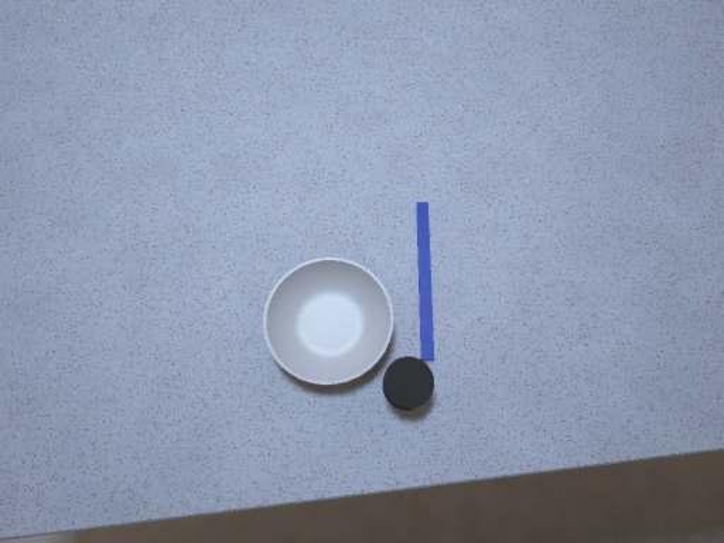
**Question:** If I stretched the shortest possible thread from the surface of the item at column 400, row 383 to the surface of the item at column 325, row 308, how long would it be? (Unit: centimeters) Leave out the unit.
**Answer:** 1

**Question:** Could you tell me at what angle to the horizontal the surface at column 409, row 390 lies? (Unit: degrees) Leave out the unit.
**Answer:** 0

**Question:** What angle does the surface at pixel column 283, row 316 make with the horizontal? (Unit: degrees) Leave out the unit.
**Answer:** 37

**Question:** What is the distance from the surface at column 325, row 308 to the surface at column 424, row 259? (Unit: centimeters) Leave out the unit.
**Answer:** 12

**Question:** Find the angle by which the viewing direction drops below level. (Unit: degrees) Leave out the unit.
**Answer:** 70

